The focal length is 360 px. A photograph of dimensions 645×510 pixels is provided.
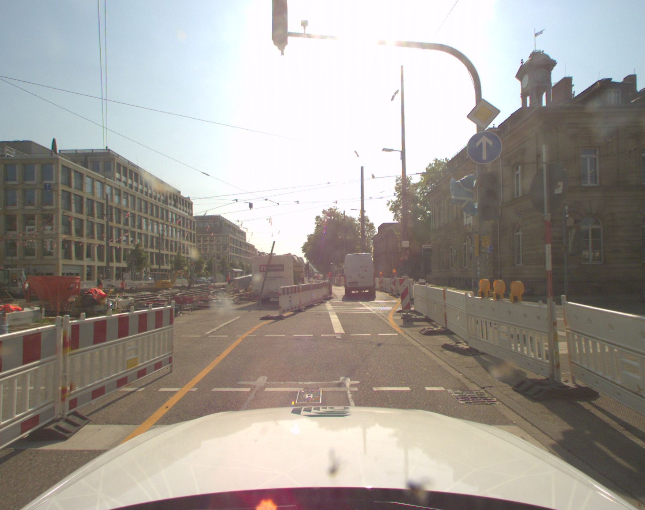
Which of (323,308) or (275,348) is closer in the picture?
(275,348)

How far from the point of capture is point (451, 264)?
112ft

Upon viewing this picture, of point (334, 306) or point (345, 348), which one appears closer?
point (345, 348)

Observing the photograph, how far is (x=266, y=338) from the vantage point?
822 cm

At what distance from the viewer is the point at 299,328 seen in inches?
379

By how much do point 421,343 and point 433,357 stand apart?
3.93 ft

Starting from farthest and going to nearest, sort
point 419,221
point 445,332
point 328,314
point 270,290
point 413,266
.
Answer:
point 413,266
point 419,221
point 270,290
point 328,314
point 445,332

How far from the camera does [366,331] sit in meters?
9.11

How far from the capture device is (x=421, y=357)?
6.29m

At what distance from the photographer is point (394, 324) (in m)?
10.1

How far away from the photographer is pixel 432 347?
6.94 m

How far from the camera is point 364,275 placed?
2173 cm

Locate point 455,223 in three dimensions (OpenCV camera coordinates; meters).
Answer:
(11.95, -2.79, 32.23)

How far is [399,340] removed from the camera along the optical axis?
776 cm

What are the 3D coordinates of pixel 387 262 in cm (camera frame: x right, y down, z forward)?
(1241, 136, 6824)

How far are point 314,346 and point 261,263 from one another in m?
10.6

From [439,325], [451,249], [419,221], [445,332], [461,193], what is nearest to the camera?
[461,193]

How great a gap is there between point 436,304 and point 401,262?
60.2 metres

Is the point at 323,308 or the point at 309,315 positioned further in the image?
the point at 323,308

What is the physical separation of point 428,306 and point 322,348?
478 cm

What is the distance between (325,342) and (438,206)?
34.4 m

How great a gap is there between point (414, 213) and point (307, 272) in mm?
37262

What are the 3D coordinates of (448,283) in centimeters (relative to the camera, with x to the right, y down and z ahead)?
(1161, 261, 3289)
